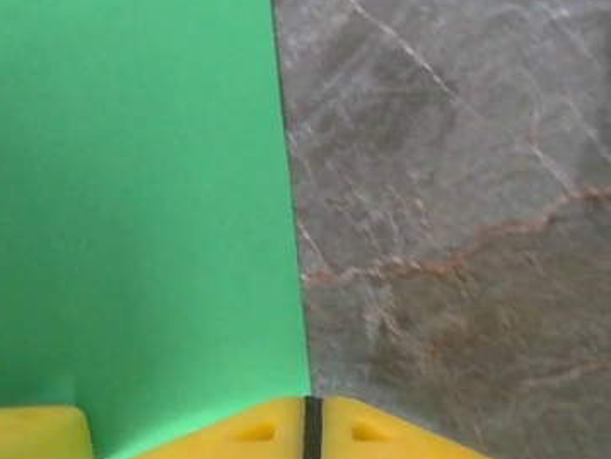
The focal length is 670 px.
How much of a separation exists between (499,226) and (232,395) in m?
0.055

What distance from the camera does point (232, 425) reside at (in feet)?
0.270

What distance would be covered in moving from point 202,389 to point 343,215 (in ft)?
0.140

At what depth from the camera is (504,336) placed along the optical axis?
0.092 m

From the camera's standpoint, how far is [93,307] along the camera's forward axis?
0.410ft

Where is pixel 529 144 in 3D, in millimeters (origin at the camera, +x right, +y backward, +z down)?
(29, -85, -11)

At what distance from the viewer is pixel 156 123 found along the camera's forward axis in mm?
113

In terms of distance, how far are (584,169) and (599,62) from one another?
0.013 m

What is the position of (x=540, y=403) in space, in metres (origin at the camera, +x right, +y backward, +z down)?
(0.032, -0.091, 0.023)

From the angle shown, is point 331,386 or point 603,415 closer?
point 603,415

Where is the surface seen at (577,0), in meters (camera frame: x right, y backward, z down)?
(0.033, -0.078, -0.028)

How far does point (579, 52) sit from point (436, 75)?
0.018 m

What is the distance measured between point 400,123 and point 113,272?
0.198 ft

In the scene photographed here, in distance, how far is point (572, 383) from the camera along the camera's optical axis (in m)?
0.089

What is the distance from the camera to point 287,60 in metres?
0.100

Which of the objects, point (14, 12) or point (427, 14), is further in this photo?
point (14, 12)

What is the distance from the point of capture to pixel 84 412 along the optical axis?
13.0 cm

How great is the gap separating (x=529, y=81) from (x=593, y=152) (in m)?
0.012

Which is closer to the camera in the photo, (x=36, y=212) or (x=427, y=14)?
(x=427, y=14)

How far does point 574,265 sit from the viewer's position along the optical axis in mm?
85

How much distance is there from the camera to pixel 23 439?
0.328 ft
